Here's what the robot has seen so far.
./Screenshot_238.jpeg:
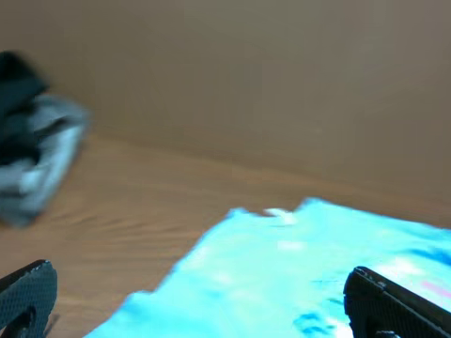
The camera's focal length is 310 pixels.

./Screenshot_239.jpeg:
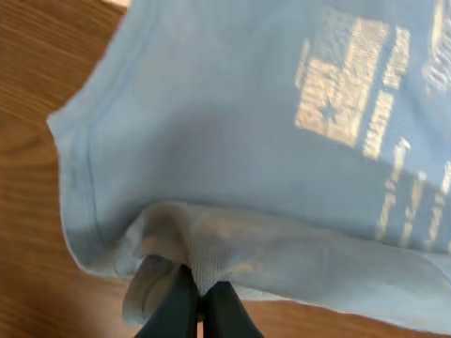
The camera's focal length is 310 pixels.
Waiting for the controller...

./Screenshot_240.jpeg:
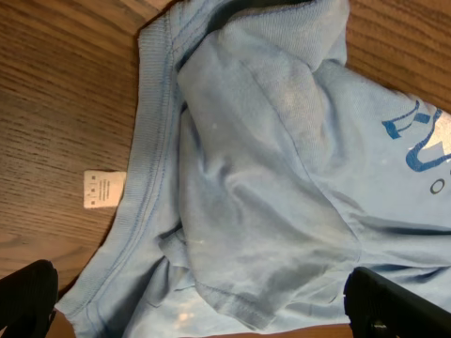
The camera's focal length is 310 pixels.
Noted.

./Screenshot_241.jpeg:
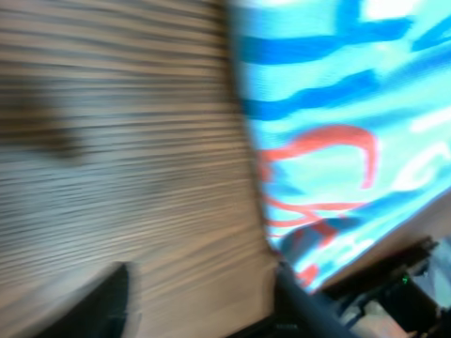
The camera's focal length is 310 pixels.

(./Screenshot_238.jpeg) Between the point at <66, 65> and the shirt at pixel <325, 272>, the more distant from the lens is the point at <66, 65>.
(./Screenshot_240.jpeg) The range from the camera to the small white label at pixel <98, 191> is 18.2 centimeters.
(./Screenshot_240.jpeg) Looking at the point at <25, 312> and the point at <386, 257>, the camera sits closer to the point at <25, 312>.
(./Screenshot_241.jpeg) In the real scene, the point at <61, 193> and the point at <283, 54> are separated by 9.2 centimeters, point to point.
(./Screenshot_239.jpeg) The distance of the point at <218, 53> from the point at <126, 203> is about 12.9 centimeters.
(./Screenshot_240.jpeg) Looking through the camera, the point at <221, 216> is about 18.7 centimeters away.
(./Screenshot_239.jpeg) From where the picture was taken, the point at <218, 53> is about 22.4 centimeters away.
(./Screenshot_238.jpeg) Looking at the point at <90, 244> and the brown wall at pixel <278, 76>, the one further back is the brown wall at pixel <278, 76>.
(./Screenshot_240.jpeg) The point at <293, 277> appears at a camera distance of 25.3 centimeters.
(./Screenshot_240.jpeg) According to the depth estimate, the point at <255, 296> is 24.1 centimeters from the camera.
